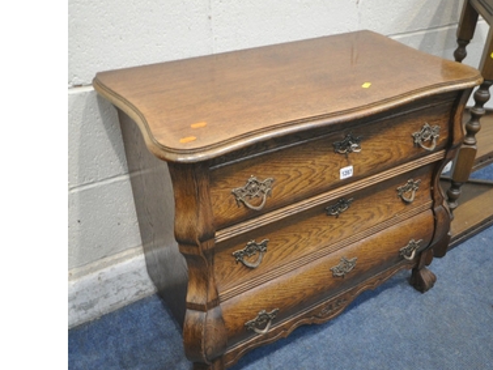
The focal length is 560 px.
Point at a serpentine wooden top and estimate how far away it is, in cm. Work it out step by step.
Position in the image: (272, 90)
Opposite edges: (100, 93), (474, 69)
Apparent size = √((474 - 100)² + (93 - 69)²) = 375 px
Real size ≈ 82.2 cm
Depth = focal length · real size / apparent size = 560 · 82.2 / 375 = 122.8 cm
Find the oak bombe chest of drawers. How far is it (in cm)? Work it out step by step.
Position in the image: (296, 181)
Opposite edges: (173, 311), (419, 52)
Apparent size = √((419 - 173)² + (311 - 52)²) = 357 px
Real size ≈ 80.3 cm
Depth = focal length · real size / apparent size = 560 · 80.3 / 357 = 126.0 cm
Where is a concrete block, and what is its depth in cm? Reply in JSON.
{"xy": [284, 1], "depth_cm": 153.8}
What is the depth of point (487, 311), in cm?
167.8
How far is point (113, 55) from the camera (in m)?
1.351
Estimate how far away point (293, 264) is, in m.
1.304
